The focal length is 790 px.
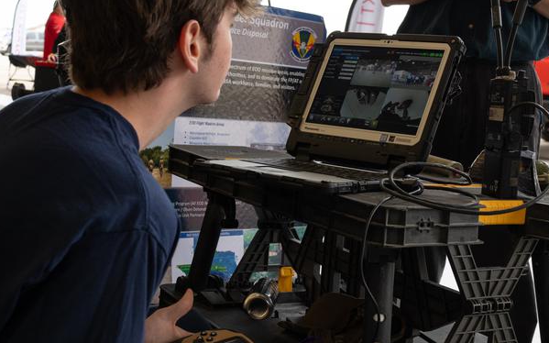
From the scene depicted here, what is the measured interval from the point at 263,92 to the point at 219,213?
1092 millimetres

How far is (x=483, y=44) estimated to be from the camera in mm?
2087

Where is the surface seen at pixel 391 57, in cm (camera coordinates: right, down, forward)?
(26, -26, 176)

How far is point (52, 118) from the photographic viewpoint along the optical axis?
90 cm

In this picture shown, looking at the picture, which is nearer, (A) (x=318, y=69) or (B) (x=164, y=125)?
(B) (x=164, y=125)

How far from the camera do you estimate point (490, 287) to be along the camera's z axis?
4.83ft

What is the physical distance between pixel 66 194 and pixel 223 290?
1315 mm

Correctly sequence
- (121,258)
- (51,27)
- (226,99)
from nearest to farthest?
(121,258) < (226,99) < (51,27)

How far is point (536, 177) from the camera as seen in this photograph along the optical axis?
5.25ft

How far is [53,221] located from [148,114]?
26 cm

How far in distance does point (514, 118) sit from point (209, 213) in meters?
0.84

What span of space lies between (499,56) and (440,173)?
0.91 ft

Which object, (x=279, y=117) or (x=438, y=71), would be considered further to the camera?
(x=279, y=117)

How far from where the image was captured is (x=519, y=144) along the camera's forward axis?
1.52 metres

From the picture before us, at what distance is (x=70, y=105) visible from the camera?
93 centimetres

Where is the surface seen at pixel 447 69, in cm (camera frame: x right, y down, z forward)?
(36, -21, 164)

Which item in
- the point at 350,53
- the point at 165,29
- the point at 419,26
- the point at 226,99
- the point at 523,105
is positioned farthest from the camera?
the point at 226,99

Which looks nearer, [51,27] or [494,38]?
[494,38]

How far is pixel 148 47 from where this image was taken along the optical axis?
3.16 feet

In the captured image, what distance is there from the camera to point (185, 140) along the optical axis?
115 inches

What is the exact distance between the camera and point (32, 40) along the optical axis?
18621mm

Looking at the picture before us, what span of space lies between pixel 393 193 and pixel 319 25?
6.28 ft

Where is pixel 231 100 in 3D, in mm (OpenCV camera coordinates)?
(-160, -265, 2948)
